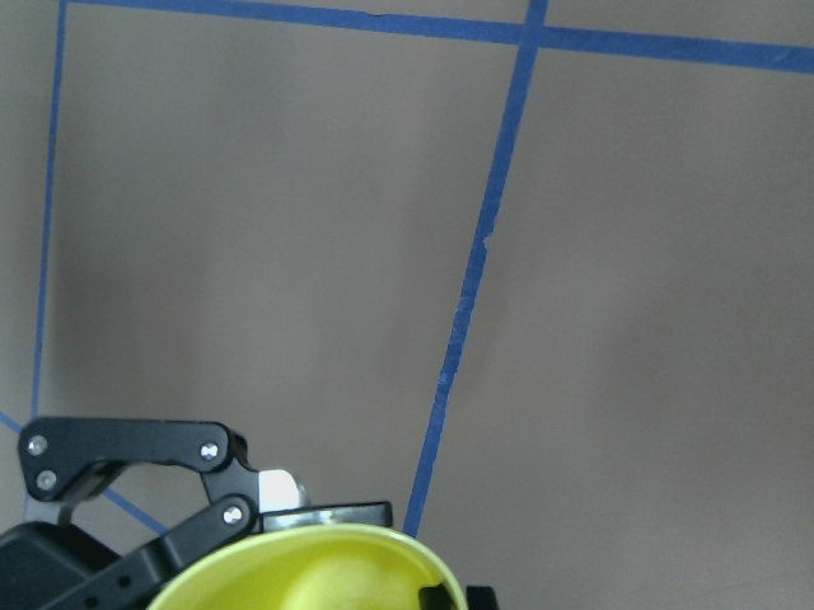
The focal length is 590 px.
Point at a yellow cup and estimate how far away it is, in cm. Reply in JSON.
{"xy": [346, 566], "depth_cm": 15.8}
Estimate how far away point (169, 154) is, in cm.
42.6
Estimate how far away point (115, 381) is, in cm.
48.8
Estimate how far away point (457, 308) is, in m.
0.325
